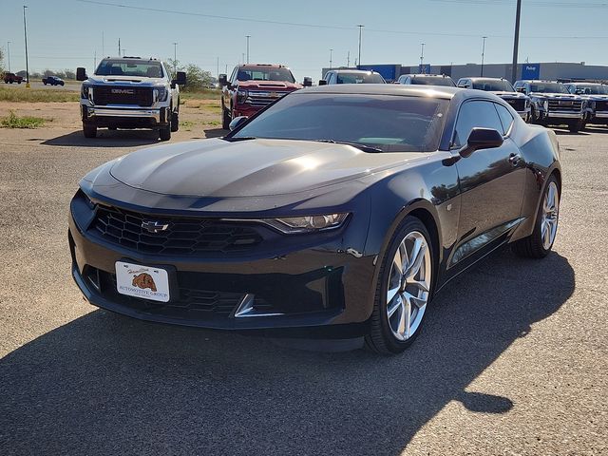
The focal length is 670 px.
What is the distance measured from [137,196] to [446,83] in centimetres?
2005

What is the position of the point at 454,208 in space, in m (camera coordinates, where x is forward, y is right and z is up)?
(4.09, 0.91, 0.12)

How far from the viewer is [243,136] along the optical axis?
486 centimetres

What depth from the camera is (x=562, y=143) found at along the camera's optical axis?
19.1m

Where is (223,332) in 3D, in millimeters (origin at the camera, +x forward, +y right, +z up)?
(3156, -376, -491)

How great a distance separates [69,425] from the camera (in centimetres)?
280

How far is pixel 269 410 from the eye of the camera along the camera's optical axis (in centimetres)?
297

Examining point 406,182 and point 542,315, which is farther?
point 542,315

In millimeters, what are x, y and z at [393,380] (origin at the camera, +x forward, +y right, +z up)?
(3326, 443, -752)

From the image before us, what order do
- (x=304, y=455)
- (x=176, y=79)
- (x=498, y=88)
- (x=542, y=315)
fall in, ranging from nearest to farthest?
(x=304, y=455) → (x=542, y=315) → (x=176, y=79) → (x=498, y=88)

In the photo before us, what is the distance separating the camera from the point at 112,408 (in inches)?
116

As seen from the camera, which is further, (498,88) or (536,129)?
(498,88)

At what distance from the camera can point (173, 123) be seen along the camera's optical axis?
17719 millimetres

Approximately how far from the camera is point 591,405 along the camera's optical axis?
10.2 ft

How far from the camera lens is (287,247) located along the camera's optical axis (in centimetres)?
308

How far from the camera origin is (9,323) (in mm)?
3973

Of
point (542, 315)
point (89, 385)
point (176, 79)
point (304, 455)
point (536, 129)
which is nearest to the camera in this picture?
point (304, 455)

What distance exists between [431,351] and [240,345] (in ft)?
3.47

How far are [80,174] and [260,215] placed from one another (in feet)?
24.8

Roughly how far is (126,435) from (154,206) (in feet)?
3.49

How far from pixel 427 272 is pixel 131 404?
181cm

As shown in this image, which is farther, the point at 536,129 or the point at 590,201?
the point at 590,201

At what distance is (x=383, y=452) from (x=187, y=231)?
1.33 m
